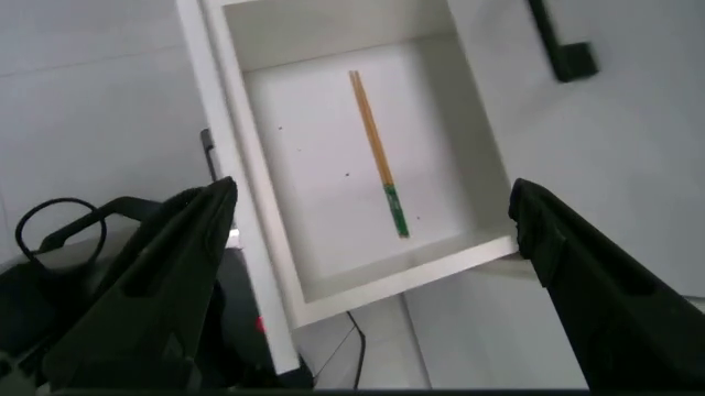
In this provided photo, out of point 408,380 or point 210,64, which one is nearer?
point 210,64

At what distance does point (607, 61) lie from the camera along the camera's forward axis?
0.204 m

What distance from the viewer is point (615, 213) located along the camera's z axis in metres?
0.226

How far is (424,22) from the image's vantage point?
46.8cm

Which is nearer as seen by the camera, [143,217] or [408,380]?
[143,217]

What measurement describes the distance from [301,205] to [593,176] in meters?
0.322

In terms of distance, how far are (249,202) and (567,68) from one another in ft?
0.781

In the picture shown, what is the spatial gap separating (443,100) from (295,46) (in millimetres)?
214

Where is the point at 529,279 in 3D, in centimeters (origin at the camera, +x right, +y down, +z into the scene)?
(16.8, 7.5, 32.8)

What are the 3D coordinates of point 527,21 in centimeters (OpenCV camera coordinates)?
(12.7, -12.7, 25.0)

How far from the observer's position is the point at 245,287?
1.885ft

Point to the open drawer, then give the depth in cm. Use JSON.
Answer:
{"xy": [297, 165], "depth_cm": 46.7}

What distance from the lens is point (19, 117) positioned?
795 mm

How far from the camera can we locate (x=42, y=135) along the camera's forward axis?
0.795 m

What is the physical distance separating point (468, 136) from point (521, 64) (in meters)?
0.236

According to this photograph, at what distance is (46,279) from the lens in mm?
496

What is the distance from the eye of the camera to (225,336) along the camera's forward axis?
0.576 metres

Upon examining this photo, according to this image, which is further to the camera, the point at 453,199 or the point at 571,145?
the point at 453,199
